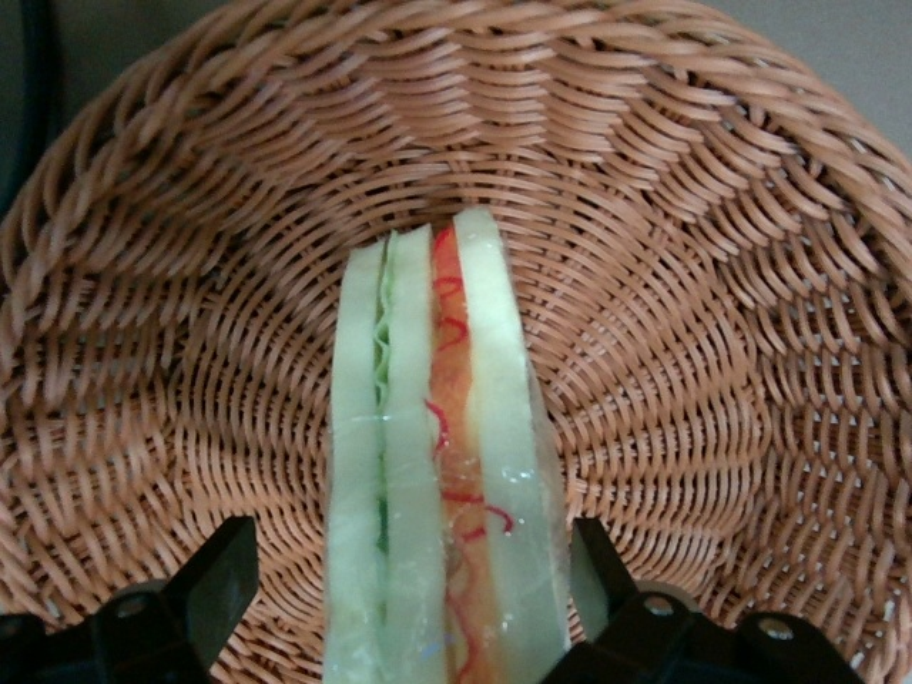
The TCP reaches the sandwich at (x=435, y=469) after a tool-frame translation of 0.2 inches right, 1.2 inches up and 1.3 inches back.
